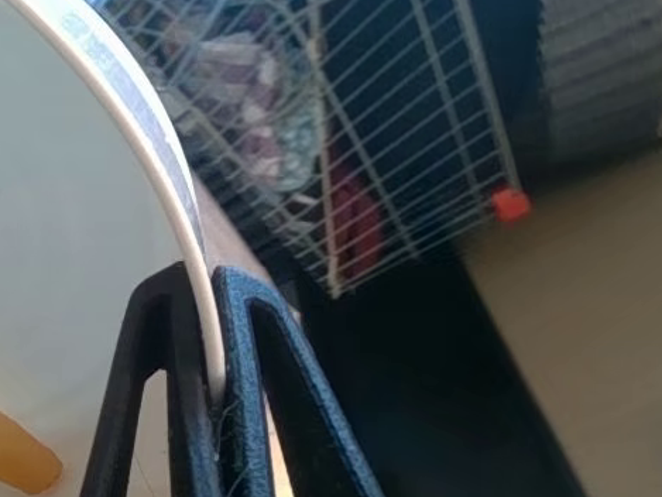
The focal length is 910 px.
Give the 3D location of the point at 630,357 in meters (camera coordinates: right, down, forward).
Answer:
(0.279, 0.108, 0.946)

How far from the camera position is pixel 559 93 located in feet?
3.290

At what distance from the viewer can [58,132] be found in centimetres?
13.5

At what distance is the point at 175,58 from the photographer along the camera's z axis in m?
0.945

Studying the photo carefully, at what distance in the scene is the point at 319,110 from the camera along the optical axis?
0.970 m

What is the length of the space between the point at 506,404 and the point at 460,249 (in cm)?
24.7

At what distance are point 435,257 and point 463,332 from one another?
12.1cm

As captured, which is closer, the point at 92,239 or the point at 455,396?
the point at 92,239

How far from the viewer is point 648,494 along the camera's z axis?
83.1 centimetres

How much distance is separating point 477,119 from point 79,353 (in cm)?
86.9

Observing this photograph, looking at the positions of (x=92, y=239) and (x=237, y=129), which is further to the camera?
(x=237, y=129)

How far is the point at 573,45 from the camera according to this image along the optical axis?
3.221ft

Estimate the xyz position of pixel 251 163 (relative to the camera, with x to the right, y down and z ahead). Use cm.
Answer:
(-8.8, -9.1, 98.5)

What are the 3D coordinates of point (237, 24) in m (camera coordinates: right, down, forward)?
(-0.098, -0.225, 0.936)

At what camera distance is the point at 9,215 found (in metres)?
0.147

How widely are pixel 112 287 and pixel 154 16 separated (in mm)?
856

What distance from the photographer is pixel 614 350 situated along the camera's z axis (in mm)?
959

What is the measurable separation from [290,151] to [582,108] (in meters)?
0.299

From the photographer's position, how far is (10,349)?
15.8 centimetres
